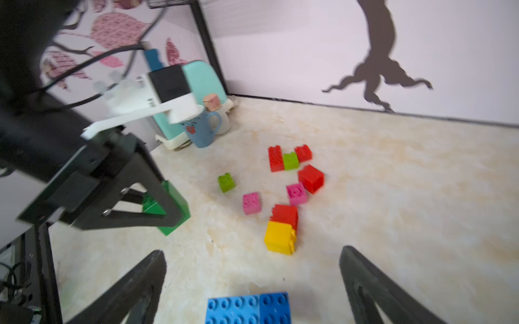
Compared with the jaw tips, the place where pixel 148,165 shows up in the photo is higher.
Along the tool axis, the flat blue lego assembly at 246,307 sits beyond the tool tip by 5 centimeters.
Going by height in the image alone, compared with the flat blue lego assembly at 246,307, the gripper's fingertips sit higher.
